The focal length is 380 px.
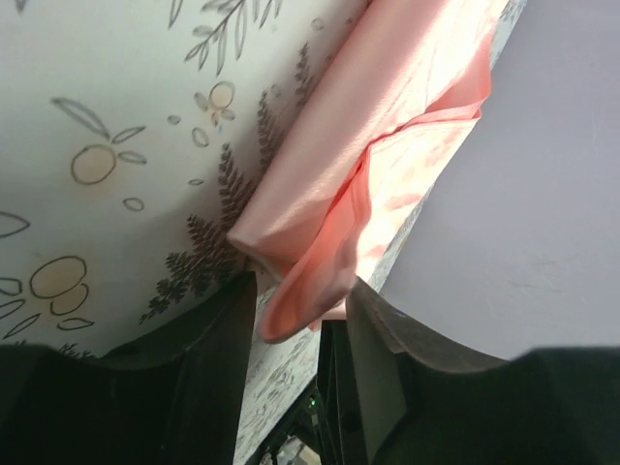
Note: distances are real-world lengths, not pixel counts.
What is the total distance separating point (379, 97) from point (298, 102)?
0.03 metres

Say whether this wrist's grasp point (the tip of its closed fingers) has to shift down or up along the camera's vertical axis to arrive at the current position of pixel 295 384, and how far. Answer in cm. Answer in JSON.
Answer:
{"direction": "down", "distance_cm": 13.7}

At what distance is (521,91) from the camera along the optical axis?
0.51 meters

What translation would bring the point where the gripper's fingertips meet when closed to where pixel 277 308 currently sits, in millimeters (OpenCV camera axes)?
(-8, 9, -6)

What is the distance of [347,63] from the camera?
117mm

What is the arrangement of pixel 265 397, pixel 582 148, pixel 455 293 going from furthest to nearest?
pixel 455 293, pixel 582 148, pixel 265 397

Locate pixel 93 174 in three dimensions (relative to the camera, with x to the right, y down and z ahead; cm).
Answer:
(-3.9, -1.1, 7.0)

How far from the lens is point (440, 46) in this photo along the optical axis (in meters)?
0.14

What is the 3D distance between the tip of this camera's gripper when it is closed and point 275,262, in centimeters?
2.0

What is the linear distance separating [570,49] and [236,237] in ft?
1.82

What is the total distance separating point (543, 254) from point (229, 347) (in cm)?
59.1

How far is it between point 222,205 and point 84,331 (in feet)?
0.16

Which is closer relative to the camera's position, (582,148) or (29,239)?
(29,239)

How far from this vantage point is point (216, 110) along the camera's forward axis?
8.9 centimetres

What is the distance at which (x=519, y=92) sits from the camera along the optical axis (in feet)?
1.67

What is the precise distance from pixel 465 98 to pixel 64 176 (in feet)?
0.58

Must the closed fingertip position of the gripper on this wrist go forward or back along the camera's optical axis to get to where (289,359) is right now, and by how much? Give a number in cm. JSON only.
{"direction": "forward", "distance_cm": 15.3}

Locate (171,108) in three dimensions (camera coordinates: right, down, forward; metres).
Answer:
(-0.027, -0.026, 0.078)

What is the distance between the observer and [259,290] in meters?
0.17

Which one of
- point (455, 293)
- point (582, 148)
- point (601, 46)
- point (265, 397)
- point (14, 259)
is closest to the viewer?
point (14, 259)

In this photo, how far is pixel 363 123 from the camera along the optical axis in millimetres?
118

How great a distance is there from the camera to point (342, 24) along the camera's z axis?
0.12 meters

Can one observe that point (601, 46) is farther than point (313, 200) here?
Yes

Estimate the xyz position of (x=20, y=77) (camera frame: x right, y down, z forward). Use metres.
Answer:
(-0.039, -0.022, 0.053)

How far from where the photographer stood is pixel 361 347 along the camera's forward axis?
11.4 centimetres

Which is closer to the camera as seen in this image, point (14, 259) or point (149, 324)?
point (14, 259)

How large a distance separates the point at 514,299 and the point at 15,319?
663 millimetres
